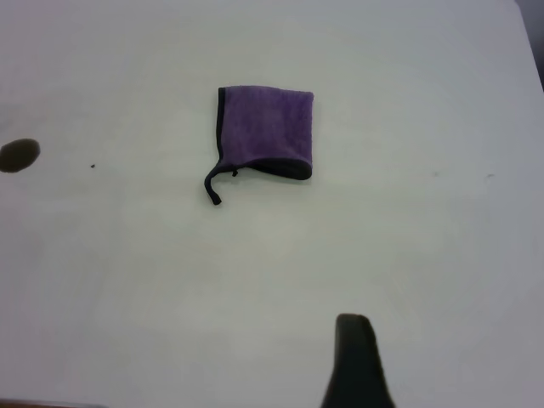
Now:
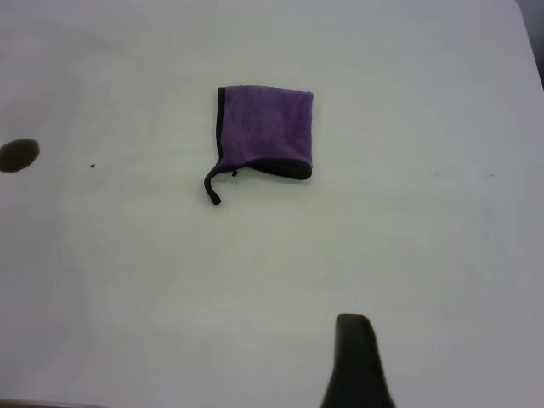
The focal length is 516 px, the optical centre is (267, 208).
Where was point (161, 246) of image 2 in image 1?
[161, 247]
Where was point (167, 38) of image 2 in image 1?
[168, 38]
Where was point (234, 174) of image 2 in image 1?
[234, 174]
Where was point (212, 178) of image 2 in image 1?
[212, 179]
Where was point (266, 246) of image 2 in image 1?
[266, 246]
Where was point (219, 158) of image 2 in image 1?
[219, 158]
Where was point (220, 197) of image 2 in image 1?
[220, 197]
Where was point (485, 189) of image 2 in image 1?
[485, 190]
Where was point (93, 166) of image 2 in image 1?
[93, 166]
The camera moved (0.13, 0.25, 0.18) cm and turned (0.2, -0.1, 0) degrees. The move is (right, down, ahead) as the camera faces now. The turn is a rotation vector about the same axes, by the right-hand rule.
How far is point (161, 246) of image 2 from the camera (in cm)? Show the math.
Same point in image 1: (161, 247)
Lens distortion: small
Without the rotation = (161, 247) rotated by (-0.2, 0.1, 0) degrees = (162, 249)
Shift in y = 249 - 246 = 3 px, too small to triangulate
Depth ≈ 51.8 cm
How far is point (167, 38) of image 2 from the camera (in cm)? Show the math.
Same point in image 1: (168, 38)
Lens distortion: small
Without the rotation = (168, 38) rotated by (-0.2, 0.1, 0) degrees = (169, 40)
Shift in x = 169 - 167 = 2 px, too small to triangulate
Depth ≈ 66.6 cm
